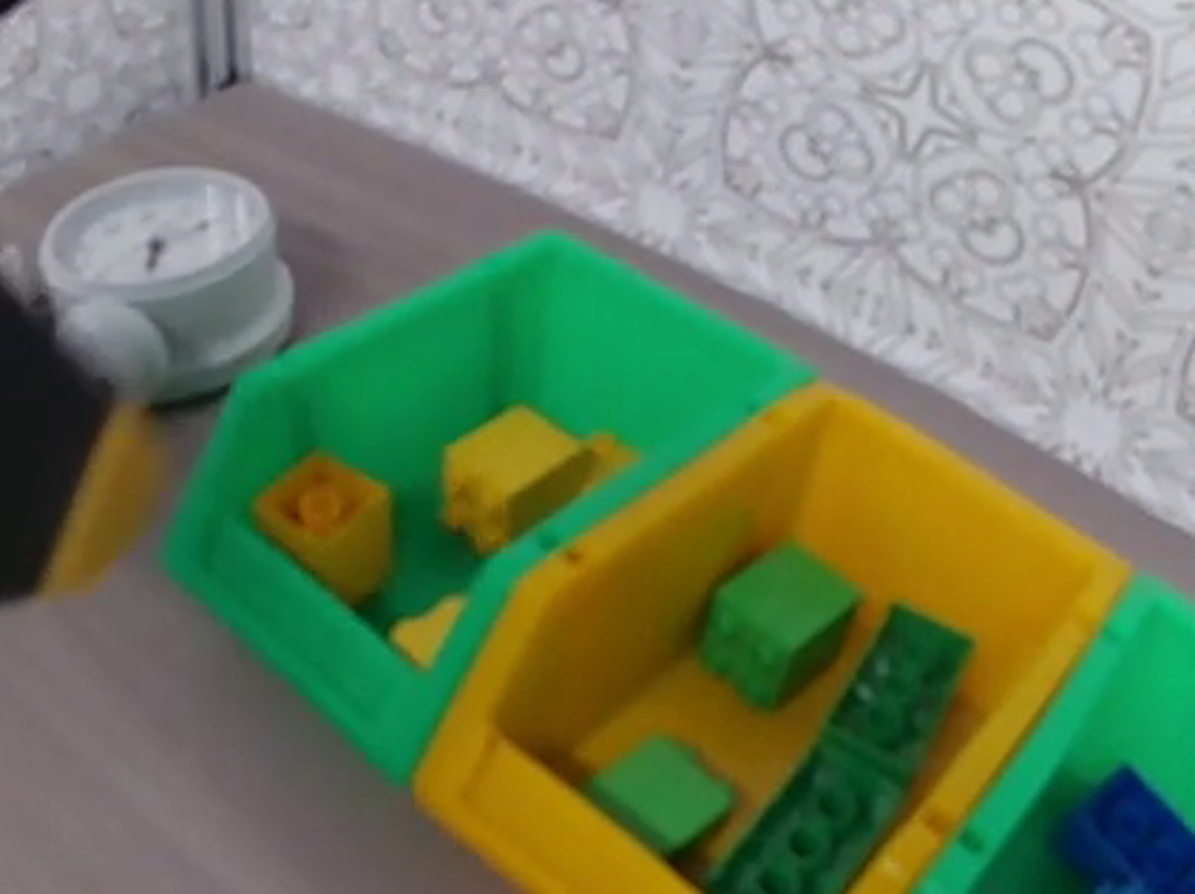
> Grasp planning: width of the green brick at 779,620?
48 mm
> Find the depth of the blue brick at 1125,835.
331 mm
